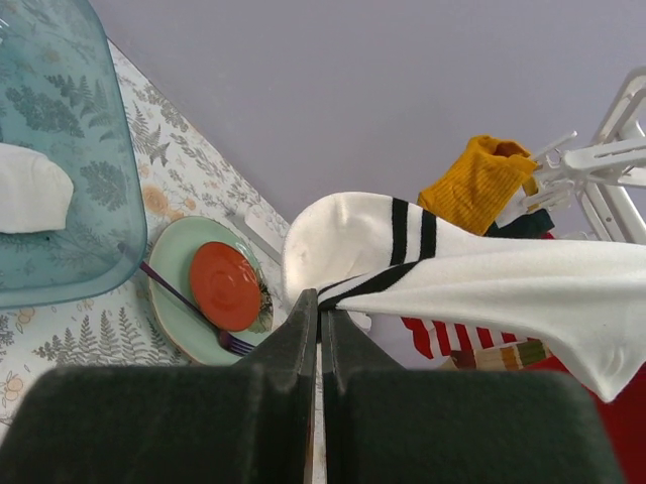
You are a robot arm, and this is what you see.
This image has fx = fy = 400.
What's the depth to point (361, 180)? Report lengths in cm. Its depth is about 69.6 centimeters.
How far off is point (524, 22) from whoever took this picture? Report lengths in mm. Maybe 523 millimeters.
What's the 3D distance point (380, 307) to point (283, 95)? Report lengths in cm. Estimated: 53.8 centimeters.
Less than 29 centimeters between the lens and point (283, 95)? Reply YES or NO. NO
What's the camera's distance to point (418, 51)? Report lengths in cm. I'd estimate 55.2 centimeters.
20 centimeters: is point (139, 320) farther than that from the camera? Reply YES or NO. YES
